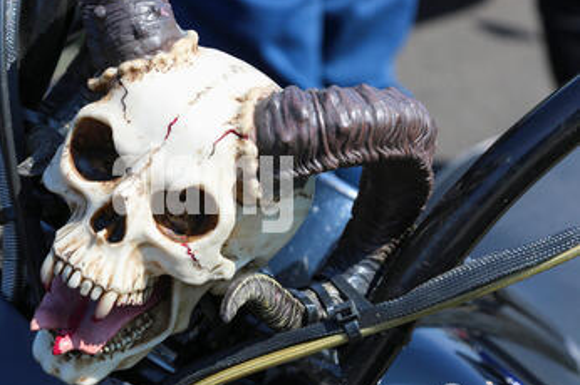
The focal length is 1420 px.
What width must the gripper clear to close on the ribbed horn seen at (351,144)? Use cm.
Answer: ~7.7 cm.
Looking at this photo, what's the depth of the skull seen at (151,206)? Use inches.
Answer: ~25.9 in.
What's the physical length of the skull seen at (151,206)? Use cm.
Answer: ~17.0 cm.
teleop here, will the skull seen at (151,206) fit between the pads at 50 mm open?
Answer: No.
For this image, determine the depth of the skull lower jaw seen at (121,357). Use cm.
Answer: ~69.9 cm.
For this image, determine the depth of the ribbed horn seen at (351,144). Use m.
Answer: ~0.638 m.
